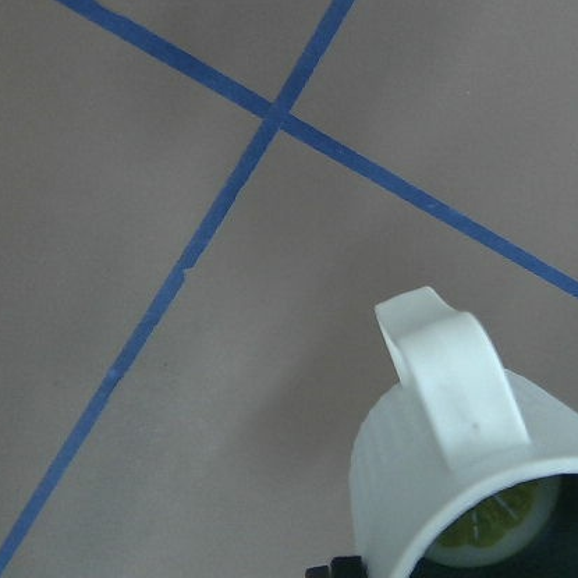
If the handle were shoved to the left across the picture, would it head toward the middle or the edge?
the middle
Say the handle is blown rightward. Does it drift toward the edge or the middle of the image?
the edge
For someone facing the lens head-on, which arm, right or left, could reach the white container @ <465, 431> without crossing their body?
left
